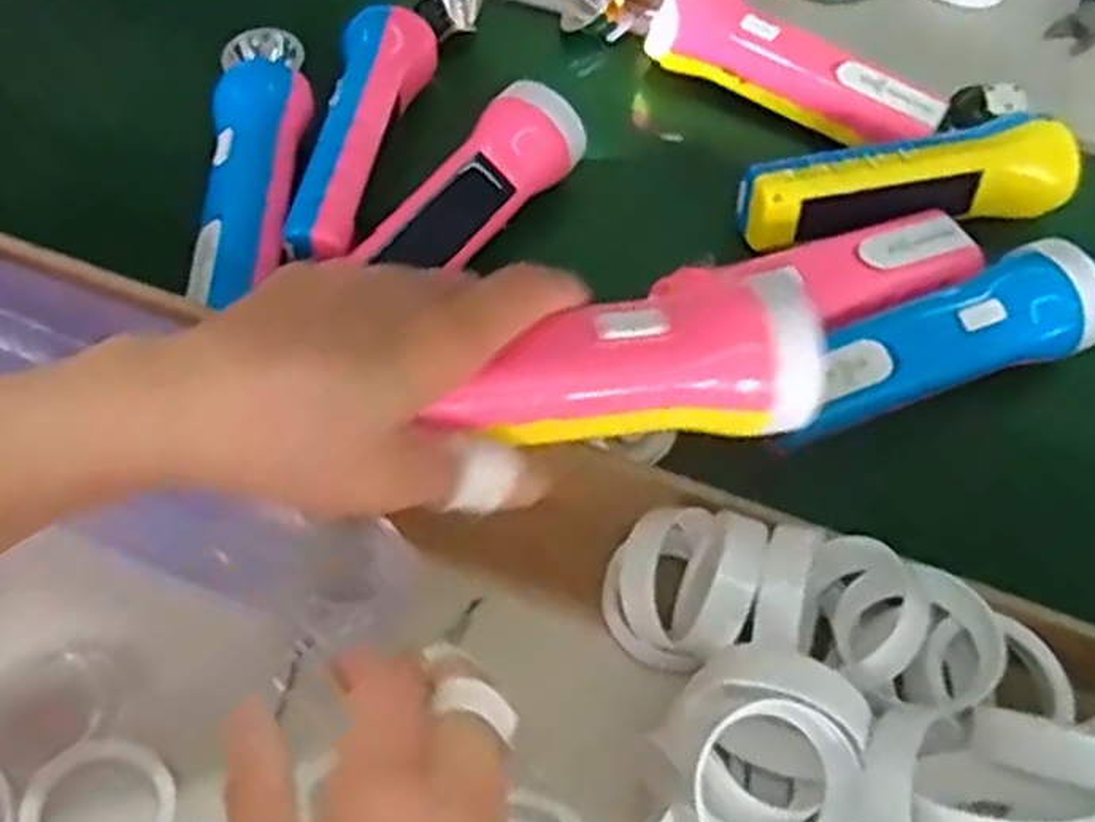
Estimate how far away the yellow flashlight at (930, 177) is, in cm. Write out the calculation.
Edges: (737, 203), (1081, 159)
Actual span ≈ 17.3 cm
Span in pixels = √((1081 - 737)² + (203 - 159)²) = 347 px
Focal length ≈ 1050 px
Depth = focal length · actual span / span in pixels = 1050 · 17.3 / 347 = 52.3 cm
